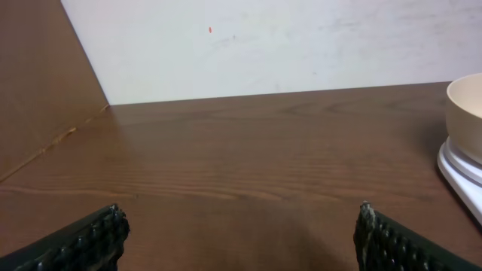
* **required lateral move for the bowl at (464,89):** right
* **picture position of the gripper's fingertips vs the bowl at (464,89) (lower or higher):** lower
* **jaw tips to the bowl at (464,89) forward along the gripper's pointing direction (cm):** 24
